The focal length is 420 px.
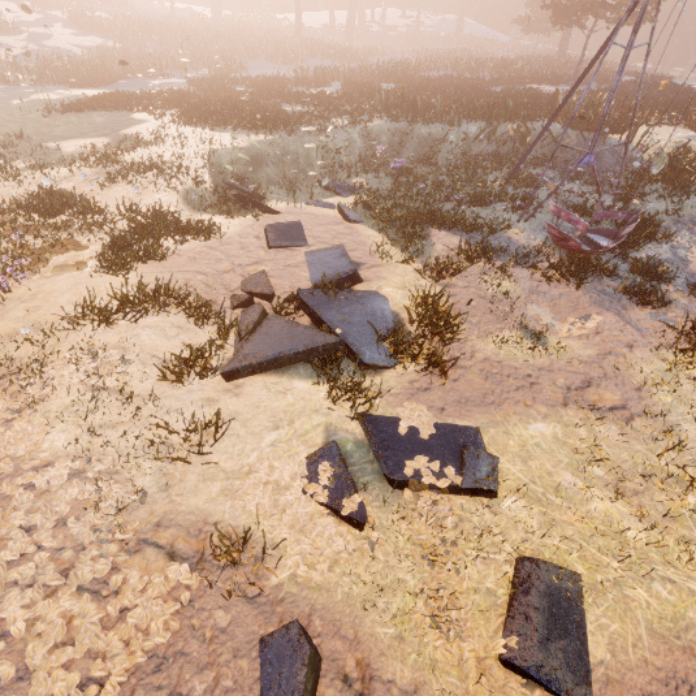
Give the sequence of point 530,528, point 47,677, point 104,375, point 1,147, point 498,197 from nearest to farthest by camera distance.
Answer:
1. point 47,677
2. point 530,528
3. point 104,375
4. point 498,197
5. point 1,147

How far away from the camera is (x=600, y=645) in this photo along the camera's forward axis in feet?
13.1

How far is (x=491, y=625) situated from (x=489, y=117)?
19503 millimetres

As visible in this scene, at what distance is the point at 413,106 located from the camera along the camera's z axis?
20.1 meters

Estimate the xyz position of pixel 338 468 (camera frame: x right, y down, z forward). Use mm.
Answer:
(-122, 1475, 5130)

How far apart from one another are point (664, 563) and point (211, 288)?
8134 millimetres

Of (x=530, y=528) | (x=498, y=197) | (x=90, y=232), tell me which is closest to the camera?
(x=530, y=528)

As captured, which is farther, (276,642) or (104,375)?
(104,375)

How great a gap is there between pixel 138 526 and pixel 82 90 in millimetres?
28848

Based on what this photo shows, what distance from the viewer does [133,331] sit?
6873 millimetres

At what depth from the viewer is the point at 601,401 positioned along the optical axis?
6.51 m

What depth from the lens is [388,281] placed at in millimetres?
9143

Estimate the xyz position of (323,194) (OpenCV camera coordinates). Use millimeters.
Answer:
(-814, -4936, 13217)

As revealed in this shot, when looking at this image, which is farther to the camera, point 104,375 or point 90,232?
point 90,232

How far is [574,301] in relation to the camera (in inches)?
372

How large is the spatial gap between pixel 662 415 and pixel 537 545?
3.23m

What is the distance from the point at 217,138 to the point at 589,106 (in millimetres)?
17099

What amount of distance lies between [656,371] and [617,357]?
578 mm

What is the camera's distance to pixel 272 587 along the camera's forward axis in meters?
4.20

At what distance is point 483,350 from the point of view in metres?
7.38

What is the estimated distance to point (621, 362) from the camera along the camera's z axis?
23.8 feet

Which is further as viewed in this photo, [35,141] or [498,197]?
[35,141]

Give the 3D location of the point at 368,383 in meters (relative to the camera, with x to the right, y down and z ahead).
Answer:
(0.32, 0.54, 6.60)
